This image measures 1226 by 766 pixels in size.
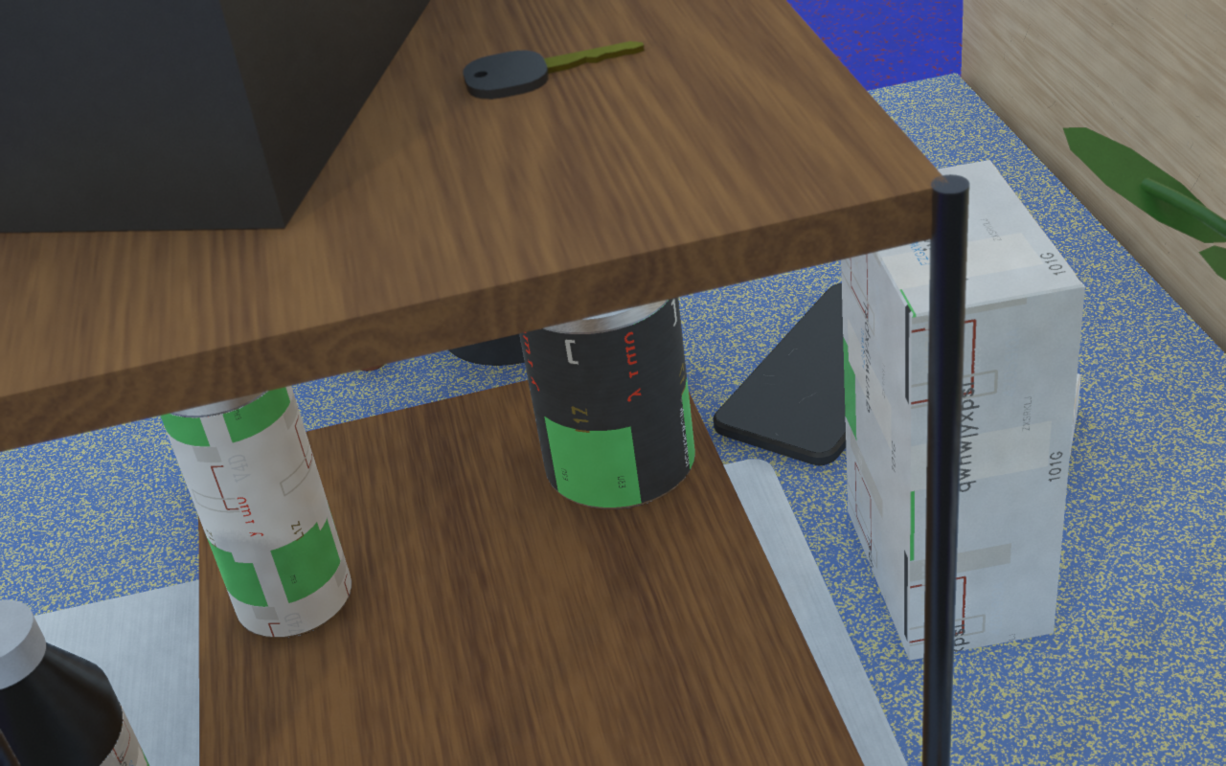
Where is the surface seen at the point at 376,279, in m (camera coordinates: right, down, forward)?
(-0.054, -0.024, 0.335)

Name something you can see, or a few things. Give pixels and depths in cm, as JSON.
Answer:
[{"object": "key", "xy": [531, 69], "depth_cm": 40.9}]

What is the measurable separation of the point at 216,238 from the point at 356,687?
315mm

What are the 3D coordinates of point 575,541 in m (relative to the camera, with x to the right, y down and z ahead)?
(-0.018, 0.074, 0.683)

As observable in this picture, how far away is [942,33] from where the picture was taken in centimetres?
284.8

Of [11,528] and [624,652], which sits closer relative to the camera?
[624,652]

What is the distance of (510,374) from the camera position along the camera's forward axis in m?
0.818

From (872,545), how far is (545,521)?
15.3cm

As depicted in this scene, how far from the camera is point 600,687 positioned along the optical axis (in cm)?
61.1

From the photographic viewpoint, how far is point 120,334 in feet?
1.079

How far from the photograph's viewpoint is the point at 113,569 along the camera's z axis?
2.383ft

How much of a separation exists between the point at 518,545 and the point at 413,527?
55mm

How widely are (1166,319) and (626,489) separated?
319 millimetres

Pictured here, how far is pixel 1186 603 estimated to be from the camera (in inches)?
24.73

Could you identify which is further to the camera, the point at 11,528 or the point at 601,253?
the point at 11,528

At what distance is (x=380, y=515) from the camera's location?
71.4 cm

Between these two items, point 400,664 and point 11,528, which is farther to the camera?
point 11,528

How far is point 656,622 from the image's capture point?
0.636 m
